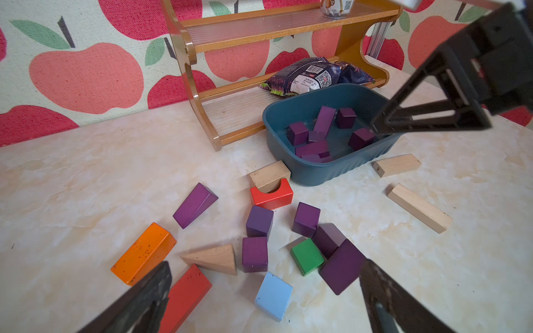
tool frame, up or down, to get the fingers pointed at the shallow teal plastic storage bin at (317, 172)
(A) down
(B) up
(A) down
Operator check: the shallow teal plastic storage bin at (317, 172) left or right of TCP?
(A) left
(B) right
(B) right
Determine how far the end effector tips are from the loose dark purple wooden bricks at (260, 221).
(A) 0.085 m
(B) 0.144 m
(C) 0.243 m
(B) 0.144 m
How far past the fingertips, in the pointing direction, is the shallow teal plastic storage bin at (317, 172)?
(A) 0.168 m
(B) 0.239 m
(A) 0.168 m
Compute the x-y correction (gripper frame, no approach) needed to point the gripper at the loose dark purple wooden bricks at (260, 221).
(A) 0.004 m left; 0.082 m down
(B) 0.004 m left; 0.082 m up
(A) 0.004 m left; 0.082 m down
